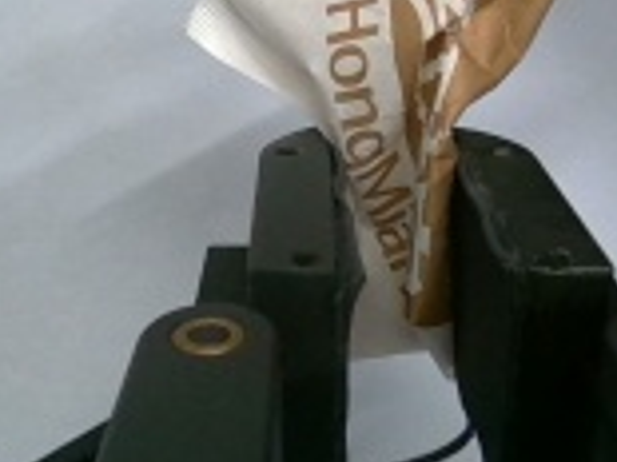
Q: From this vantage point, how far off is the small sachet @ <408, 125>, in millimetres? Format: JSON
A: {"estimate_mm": 91}
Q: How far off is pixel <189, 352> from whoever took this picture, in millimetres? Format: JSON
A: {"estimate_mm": 70}
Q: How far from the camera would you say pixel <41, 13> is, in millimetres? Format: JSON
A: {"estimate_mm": 134}
